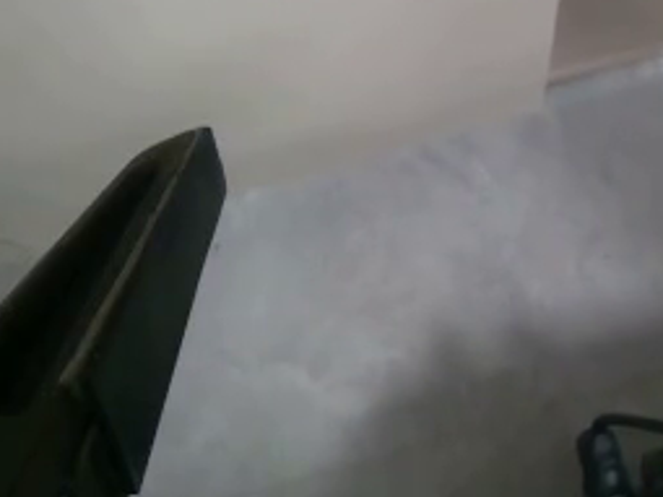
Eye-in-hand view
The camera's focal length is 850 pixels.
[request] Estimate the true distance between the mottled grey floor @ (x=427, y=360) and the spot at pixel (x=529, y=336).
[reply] 0.089m
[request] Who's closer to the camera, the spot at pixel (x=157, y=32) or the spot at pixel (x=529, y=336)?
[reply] the spot at pixel (x=157, y=32)
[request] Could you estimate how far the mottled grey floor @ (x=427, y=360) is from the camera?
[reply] 0.726m
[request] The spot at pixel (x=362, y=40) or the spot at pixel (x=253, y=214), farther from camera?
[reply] the spot at pixel (x=253, y=214)
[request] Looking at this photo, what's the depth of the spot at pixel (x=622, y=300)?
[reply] 0.705m
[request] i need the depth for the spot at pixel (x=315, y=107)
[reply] 0.527m
